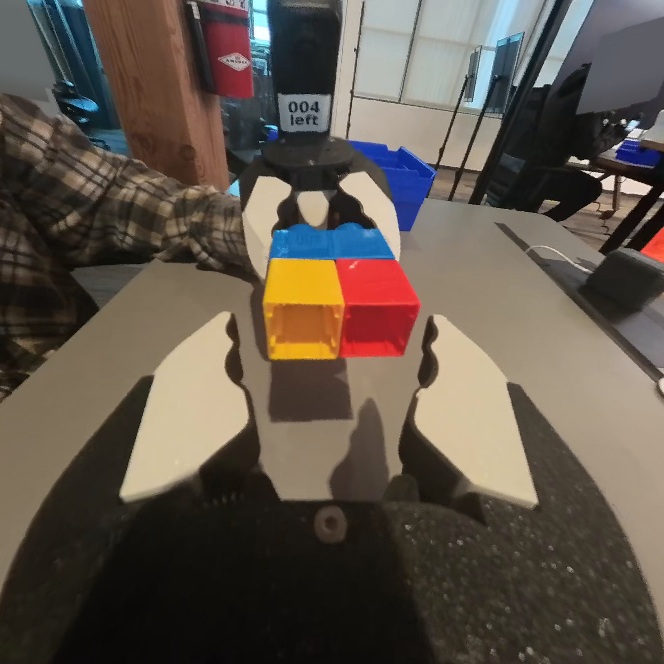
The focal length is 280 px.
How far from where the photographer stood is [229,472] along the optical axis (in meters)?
0.07

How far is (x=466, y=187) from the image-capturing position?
393.8 cm

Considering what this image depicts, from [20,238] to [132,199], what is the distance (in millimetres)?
105

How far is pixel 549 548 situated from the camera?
0.164 ft

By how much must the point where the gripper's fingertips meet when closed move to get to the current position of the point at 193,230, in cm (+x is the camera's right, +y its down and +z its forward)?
(-15.9, -10.7, 17.5)

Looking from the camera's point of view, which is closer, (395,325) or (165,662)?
(165,662)

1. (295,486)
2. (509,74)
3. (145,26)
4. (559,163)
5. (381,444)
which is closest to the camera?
(295,486)

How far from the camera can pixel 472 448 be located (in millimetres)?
67

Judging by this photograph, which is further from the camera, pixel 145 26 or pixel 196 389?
pixel 145 26

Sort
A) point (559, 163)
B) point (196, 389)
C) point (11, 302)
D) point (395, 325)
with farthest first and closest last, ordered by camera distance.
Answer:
1. point (559, 163)
2. point (11, 302)
3. point (395, 325)
4. point (196, 389)

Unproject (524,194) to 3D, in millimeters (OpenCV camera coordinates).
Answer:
(1392, -992, 2015)

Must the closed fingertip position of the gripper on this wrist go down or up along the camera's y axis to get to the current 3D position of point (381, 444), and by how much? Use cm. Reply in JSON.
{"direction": "down", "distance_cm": 9.4}

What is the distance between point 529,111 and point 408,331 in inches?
99.53

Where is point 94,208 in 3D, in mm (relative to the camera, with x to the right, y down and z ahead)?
(-265, -138, 311)

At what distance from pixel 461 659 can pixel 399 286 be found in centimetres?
10.6

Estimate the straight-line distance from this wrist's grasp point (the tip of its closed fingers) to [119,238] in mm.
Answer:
328

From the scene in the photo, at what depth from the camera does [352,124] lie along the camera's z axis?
4.22 meters

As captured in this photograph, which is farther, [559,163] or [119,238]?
[559,163]

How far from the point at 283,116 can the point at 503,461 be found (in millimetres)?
263

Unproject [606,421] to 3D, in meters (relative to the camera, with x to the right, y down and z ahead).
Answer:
(0.246, 0.080, 0.249)

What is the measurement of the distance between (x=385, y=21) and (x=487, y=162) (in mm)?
4105

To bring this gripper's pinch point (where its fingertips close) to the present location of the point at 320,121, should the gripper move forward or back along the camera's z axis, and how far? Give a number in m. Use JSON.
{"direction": "forward", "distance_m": 0.082}

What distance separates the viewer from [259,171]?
20.9cm

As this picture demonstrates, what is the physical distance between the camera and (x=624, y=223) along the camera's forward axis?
1.94 m

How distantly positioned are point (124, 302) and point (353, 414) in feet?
0.86

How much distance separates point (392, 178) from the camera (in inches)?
17.46

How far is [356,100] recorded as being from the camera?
4.04 meters
